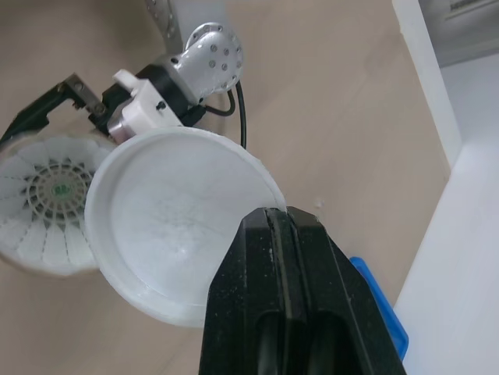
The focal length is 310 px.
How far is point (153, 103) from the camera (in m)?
0.195
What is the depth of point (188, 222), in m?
0.114
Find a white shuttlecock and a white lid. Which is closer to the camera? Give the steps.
White shuttlecock: at (45, 172), depth ≈ 16.6 cm
White lid: at (172, 194), depth ≈ 11.0 cm
Comparison: 11.0 < 16.6
Closer to the camera: white lid
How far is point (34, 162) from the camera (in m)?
0.161
